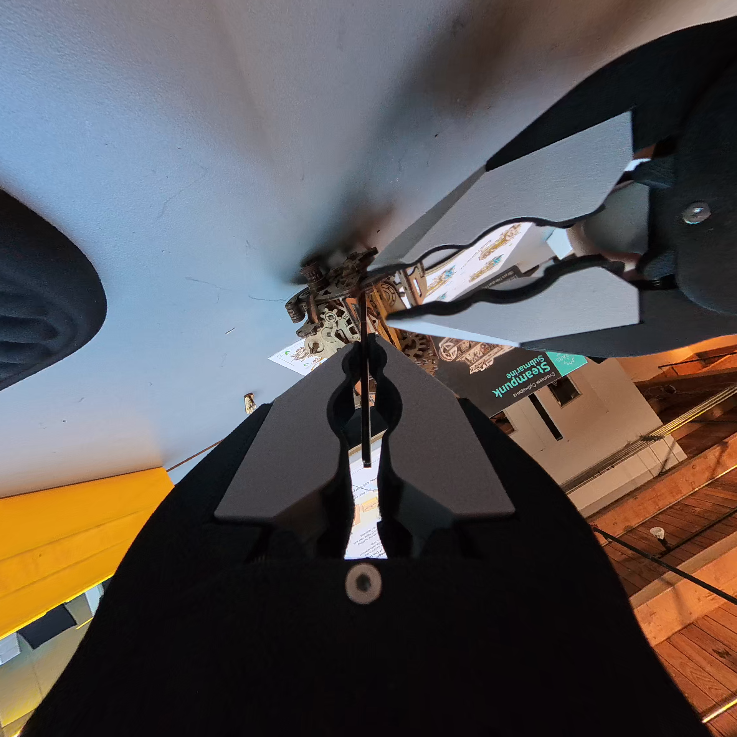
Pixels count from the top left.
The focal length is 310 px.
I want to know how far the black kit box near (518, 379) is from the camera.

About 43 cm.

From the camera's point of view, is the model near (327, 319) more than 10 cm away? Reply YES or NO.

YES.

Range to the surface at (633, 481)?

About 419 cm.

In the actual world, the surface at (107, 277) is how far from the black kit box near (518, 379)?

About 44 cm.

